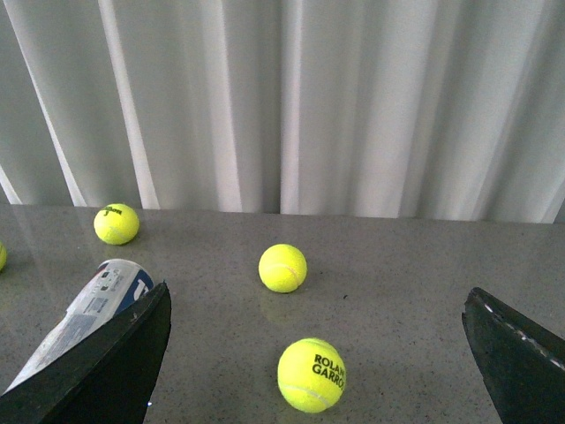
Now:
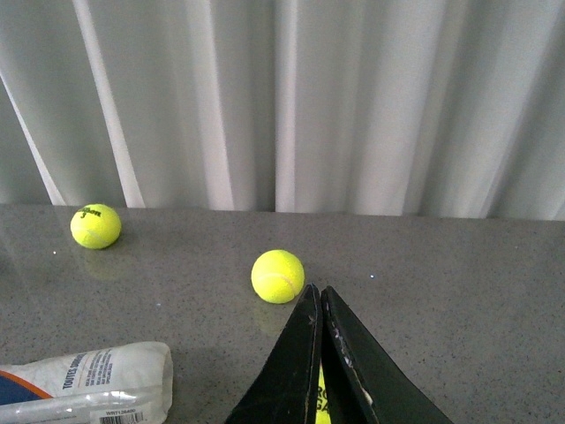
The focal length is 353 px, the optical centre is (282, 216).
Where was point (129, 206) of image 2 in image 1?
[145, 207]
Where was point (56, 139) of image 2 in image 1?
[81, 145]
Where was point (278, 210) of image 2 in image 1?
[283, 212]
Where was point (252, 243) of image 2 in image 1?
[258, 241]
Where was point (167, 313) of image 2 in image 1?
[182, 300]
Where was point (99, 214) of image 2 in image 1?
[120, 212]
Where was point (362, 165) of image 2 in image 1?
[361, 171]
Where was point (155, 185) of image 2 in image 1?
[170, 188]
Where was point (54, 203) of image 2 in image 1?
[76, 205]
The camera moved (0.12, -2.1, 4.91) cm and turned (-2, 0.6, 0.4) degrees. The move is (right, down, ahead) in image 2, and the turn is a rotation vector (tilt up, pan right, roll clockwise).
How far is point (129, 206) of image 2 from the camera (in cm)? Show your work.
Same point in image 1: (145, 207)
Lens distortion: small
With the camera's turn undone = (145, 207) rotated by (2, -0.6, -0.4) degrees = (140, 196)
Disparity in x = 140 - 129 = 11 px
Pixels from centre = 140 - 282 = -142 px
Depth = (focal length * move right - pixels from centre * move ahead) / disparity = (353 * 0.12 - (-142) * 4.91) / 11 = (42.36 - (-697.22)) / 11 = 739.58 / 11 = 67.2 cm
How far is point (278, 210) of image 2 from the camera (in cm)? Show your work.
Same point in image 1: (283, 212)
Lens distortion: small
With the camera's turn undone = (283, 212) rotated by (2, -0.6, -0.4) degrees = (279, 200)
Disparity in y = 200 - 210 = -10 px
Pixels from centre = 200 - 216 = -16 px
Depth = (focal length * move down - pixels from centre * move ahead) / disparity = (353 * (-2.1) - (-16) * 4.91) / (-10) = (-741.3 - (-78.56)) / (-10) = -662.74 / (-10) = 66.3 cm
